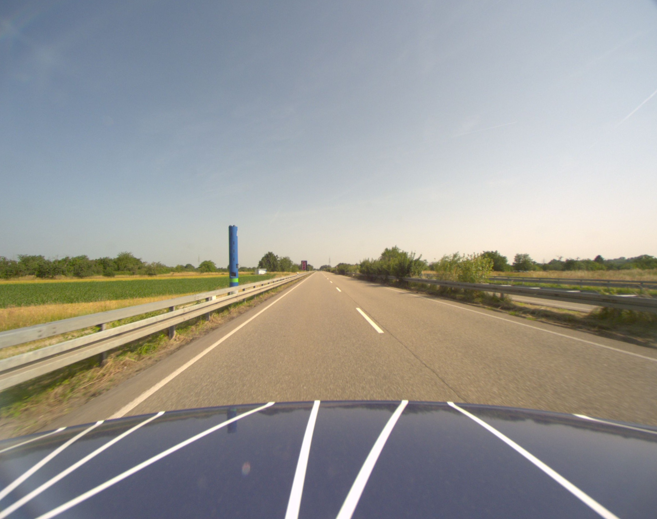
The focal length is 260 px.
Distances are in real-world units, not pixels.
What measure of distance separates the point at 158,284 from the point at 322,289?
41004 mm

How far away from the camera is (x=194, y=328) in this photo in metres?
7.40

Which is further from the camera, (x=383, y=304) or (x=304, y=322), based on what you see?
(x=383, y=304)

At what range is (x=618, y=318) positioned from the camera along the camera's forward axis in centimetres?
650

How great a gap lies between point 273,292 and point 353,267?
33.4 metres

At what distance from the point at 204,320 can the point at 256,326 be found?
70.9 inches

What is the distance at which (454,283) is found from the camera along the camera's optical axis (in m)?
13.9

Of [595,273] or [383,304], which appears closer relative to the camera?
[383,304]

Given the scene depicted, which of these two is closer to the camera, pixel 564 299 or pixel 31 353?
pixel 31 353

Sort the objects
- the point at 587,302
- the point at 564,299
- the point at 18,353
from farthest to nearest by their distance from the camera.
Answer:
the point at 564,299, the point at 587,302, the point at 18,353

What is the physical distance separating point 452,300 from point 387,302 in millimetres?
3673

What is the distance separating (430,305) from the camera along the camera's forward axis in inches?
432

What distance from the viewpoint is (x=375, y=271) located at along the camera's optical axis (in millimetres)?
29544

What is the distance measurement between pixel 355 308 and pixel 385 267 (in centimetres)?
1681

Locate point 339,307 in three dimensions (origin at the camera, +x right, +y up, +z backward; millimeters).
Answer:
(448, -2021, -10918)

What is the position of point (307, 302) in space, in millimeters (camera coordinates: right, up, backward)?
(-1076, -2169, -12859)

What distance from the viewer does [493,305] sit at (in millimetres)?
10584

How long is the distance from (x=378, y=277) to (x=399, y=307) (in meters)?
19.5

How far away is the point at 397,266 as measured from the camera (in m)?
21.6

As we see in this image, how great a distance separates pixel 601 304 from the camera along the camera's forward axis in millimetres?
6631

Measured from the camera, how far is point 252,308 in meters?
11.6

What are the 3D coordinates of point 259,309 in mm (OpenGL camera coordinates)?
(-2954, -2164, -10952)

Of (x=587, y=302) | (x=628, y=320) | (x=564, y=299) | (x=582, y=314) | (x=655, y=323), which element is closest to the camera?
(x=655, y=323)
